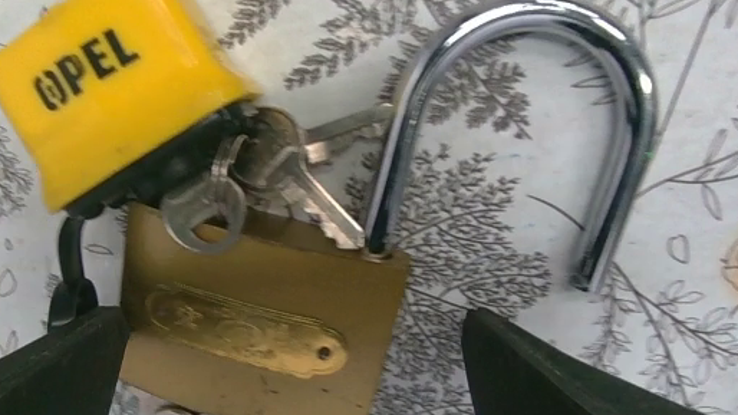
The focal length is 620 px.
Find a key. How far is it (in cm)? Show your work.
Pixel: (332, 138)
Edges: (306, 149), (391, 119)
Size in pixels = sqrt((391 - 306)**2 + (149 - 119)**2) = 90 px
Real size ~ 2.0 cm
Depth = focal length * real size / size in pixels = 620 * 2.0 / 90 = 13.8 cm
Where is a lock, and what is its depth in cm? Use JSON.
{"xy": [119, 89], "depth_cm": 11.8}
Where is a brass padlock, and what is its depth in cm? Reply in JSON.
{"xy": [260, 319], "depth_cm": 14.0}
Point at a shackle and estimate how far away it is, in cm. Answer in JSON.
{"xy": [530, 10], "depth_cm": 12.3}
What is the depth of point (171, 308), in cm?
14.4
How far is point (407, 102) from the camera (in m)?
0.13
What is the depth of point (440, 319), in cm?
15.3
